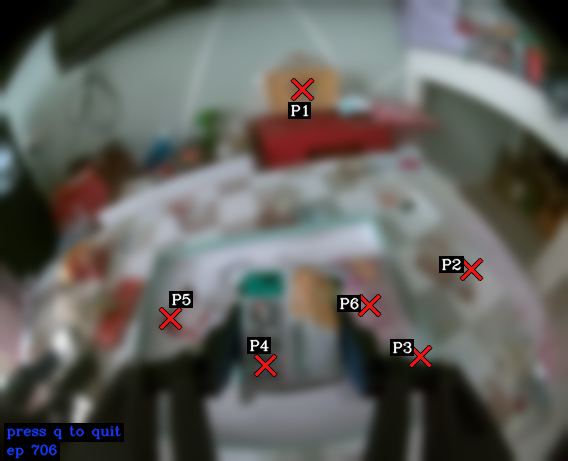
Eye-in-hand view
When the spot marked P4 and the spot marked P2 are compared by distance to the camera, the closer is the spot marked P4.
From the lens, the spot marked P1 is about 483 millimetres away.
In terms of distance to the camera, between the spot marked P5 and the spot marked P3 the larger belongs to the spot marked P5.
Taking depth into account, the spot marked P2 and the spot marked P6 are 145 millimetres apart.
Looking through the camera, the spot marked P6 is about 179 millimetres away.
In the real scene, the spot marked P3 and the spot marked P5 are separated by 260 millimetres, point to point.
